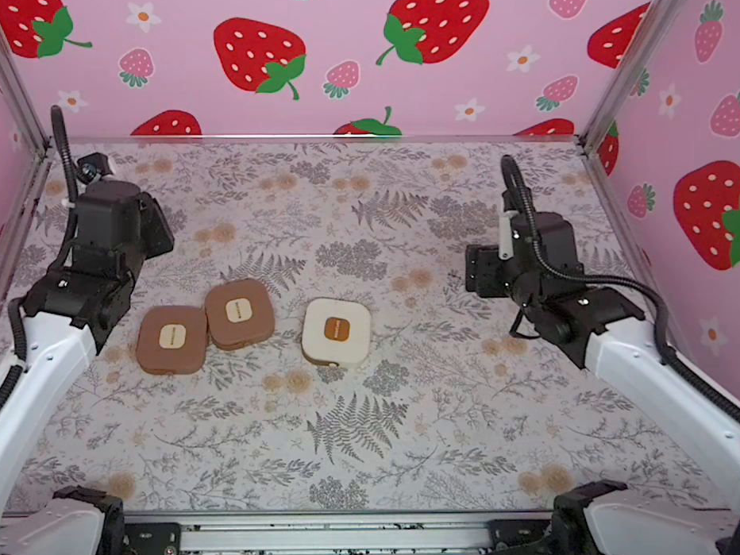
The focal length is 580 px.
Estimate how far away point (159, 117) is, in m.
1.228
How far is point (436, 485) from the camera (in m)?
0.808
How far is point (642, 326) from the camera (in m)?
0.566
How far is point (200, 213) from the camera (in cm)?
111.5
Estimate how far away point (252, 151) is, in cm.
121.2
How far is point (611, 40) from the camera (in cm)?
108.7
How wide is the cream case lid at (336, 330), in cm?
11.3
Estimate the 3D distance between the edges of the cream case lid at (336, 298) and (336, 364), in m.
0.105
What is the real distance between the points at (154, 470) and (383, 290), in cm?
46.0
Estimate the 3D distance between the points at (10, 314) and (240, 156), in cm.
72.8
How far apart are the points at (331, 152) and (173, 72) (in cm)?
36.0
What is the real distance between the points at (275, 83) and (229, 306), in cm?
45.9
